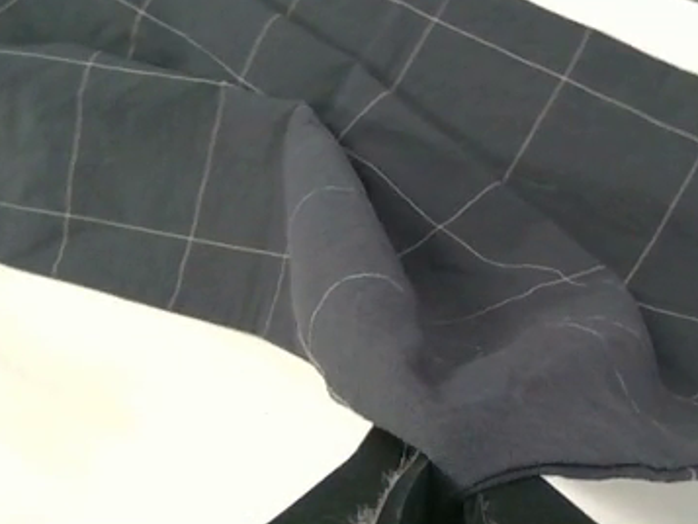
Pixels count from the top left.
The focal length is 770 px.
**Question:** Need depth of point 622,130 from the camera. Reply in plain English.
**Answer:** Roughly 411 mm from the viewpoint.

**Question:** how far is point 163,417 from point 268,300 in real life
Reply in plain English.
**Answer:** That's roughly 94 mm.

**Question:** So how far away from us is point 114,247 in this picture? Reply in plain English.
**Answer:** Depth: 498 mm.

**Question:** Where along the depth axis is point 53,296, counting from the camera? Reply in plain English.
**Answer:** I'd say 508 mm.

